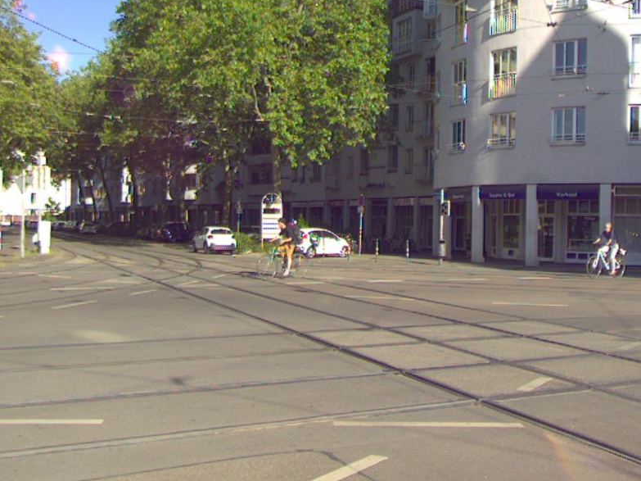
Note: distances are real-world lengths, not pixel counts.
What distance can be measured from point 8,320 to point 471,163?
89.3ft

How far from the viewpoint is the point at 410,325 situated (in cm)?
1338

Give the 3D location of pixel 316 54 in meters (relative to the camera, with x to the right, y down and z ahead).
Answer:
(-0.25, -10.68, 47.99)

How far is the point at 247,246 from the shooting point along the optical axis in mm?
44746

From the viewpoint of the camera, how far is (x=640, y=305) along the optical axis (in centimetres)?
1651

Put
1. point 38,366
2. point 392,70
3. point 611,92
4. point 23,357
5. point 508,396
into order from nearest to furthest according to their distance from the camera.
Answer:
1. point 508,396
2. point 38,366
3. point 23,357
4. point 611,92
5. point 392,70

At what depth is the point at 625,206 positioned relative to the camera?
1447 inches

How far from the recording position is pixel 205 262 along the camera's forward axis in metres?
30.0

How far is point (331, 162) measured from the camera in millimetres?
64205

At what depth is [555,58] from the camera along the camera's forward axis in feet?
113

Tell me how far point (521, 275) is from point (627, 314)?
9.25 m

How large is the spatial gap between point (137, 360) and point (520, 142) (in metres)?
28.2

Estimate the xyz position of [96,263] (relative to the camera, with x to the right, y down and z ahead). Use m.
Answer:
(-8.05, 0.80, 28.67)

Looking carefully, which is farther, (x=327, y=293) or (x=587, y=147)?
(x=587, y=147)

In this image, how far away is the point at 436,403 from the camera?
26.4 feet

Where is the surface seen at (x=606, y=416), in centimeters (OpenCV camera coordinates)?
(262, 156, 757)

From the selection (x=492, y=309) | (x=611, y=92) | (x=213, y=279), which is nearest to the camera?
(x=492, y=309)

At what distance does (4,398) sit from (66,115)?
215 ft

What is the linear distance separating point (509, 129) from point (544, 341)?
2520cm

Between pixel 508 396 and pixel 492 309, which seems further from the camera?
pixel 492 309

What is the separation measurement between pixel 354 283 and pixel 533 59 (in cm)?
1820

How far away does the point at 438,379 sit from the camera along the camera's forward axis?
29.9 feet

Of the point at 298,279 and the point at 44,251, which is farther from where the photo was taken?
the point at 44,251
